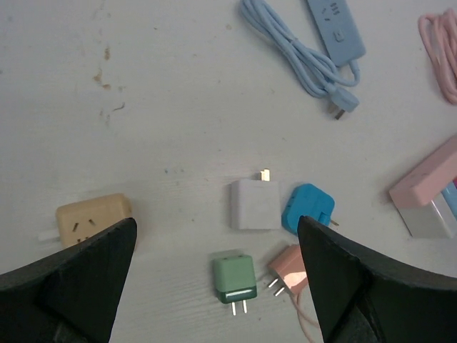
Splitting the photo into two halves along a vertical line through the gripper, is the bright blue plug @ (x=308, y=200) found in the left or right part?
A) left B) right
B

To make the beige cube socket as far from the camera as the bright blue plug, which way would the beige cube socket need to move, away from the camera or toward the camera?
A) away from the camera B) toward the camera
A

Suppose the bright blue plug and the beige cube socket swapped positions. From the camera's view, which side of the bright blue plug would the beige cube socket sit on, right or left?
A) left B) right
B

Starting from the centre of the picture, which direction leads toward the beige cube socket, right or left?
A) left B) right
A

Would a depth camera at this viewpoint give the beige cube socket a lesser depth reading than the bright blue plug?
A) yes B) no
A

